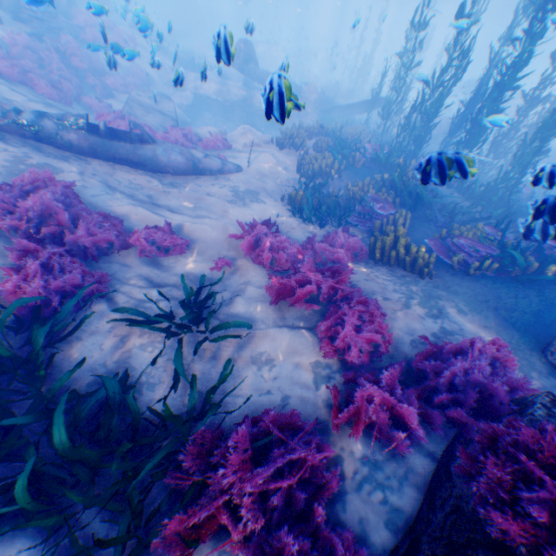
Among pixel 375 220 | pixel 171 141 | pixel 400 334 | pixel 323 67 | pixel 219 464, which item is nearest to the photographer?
pixel 219 464

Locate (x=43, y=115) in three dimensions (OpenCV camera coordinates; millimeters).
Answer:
(-6198, -4296, 7332)

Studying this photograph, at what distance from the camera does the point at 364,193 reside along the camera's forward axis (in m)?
9.48

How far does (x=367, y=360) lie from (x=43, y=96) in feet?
46.7

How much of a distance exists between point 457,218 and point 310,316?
21.1ft

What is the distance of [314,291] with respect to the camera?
16.5 ft

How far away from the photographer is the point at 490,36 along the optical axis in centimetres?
5294

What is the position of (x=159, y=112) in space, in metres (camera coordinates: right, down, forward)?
(-5.24, -7.31, 12.28)

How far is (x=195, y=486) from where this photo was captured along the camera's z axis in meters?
2.67

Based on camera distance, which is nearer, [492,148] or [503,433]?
[503,433]

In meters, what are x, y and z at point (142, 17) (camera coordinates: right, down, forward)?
(-3.72, -7.11, 7.60)

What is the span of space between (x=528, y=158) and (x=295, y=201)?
7.42 meters

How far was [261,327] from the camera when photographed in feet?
15.9

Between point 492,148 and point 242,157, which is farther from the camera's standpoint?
point 492,148

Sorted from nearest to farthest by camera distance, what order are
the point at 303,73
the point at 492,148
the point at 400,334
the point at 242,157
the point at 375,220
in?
the point at 400,334
the point at 375,220
the point at 242,157
the point at 492,148
the point at 303,73

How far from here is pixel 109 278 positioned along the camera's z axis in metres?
5.16

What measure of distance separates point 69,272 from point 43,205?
5.55 feet

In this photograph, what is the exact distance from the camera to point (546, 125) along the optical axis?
26.7ft

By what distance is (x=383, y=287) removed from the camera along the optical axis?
5.83 meters

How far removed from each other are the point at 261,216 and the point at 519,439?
715 centimetres

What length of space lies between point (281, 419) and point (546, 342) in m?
4.89

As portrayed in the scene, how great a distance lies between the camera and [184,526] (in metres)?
2.47

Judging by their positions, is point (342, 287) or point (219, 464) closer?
point (219, 464)
